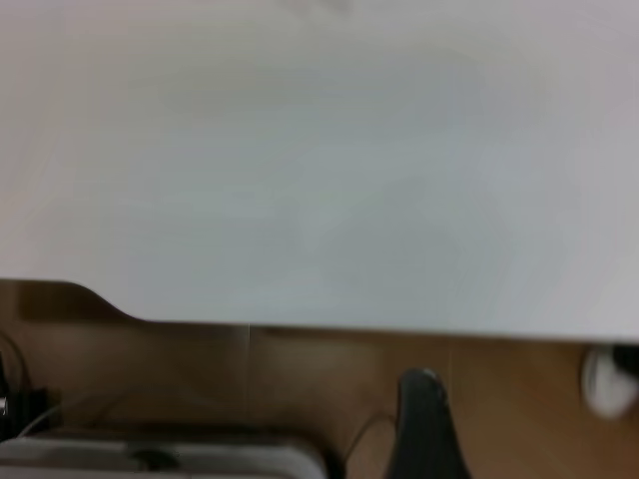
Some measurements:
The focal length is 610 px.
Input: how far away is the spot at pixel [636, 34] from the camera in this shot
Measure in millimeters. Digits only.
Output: 426
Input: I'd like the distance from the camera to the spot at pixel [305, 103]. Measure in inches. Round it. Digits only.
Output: 17
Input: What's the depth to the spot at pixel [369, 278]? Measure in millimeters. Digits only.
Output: 414
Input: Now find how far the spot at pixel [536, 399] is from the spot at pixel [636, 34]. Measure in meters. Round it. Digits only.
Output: 0.53
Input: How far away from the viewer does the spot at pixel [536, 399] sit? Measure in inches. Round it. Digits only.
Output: 32
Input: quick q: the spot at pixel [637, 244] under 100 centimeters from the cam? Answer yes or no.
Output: yes
